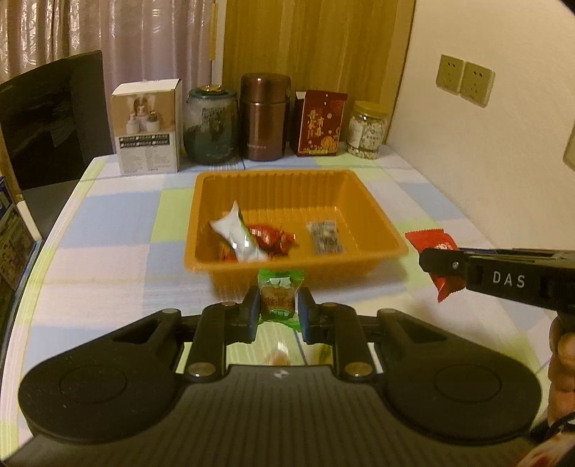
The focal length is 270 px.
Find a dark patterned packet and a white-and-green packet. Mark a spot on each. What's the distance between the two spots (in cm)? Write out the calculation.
Dark patterned packet: at (325, 237), depth ≈ 38.8 cm
White-and-green packet: at (239, 234), depth ≈ 35.6 cm
Offset across the image ≈ 12.0 cm
Depth offset = 38.8 - 35.6 = 3.2 cm
Distance = sqrt(offset across the image^2 + depth offset^2) = sqrt(12.0^2 + 3.2^2) = 12.4 cm
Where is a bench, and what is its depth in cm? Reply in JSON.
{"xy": [108, 223], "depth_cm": 38.9}
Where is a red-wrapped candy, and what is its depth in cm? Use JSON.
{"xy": [270, 235], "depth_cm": 37.2}
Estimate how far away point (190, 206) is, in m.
0.450
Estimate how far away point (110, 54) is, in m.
0.955
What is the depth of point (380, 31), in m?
0.538
